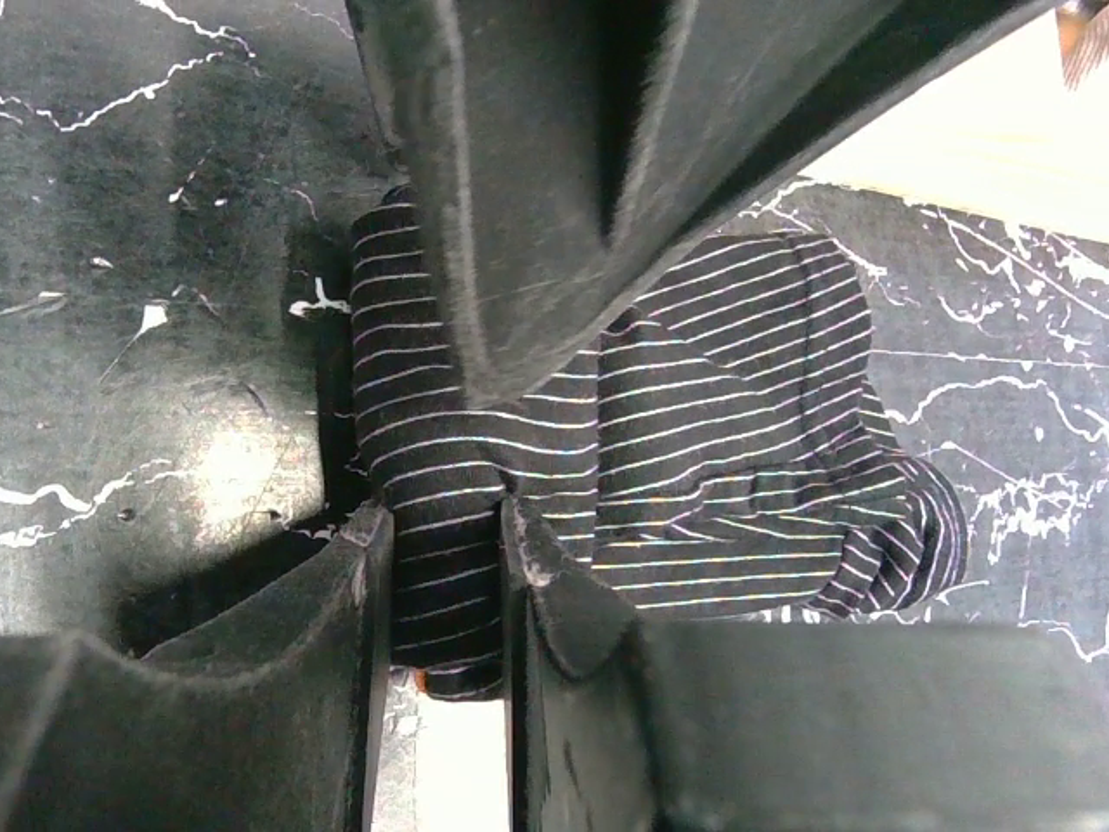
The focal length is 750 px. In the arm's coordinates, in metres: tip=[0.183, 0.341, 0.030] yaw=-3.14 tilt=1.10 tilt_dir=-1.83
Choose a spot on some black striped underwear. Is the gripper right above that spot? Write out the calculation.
Black striped underwear: at (707, 463)
Going straight down, the gripper lands at: (447, 512)
Gap right in the image ~ 0.071 m
Gap up in the image ~ 0.013 m
Image right, in the arm's axes = (cos(yaw), sin(yaw)) = (cos(-3.14), sin(-3.14)) = (-1.000, -0.002)
Image up, in the arm's axes = (-sin(yaw), cos(yaw)) = (0.002, -1.000)
Move = gap right * image right + gap up * image up = 0.071 * (-1.000, -0.002) + 0.013 * (0.002, -1.000) = (-0.071, -0.013) m
Goal = tip + move = (0.183, 0.341) + (-0.071, -0.013) = (0.112, 0.328) m
Distance to move = sqrt((-0.071)**2 + (-0.013)**2) = 0.072 m
Lined up (within 0.02 m)? 0.072 >= 0.02, so no
